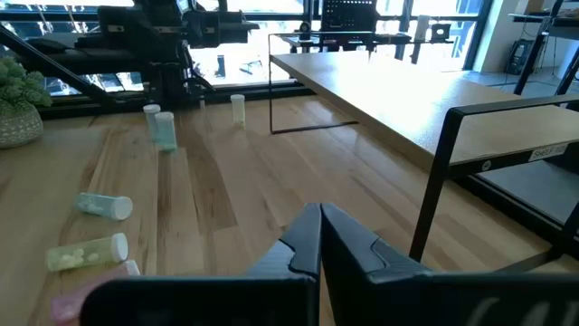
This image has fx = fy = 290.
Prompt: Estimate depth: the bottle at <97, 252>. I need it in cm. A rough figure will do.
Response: 28

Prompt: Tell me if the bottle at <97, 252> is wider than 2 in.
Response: no

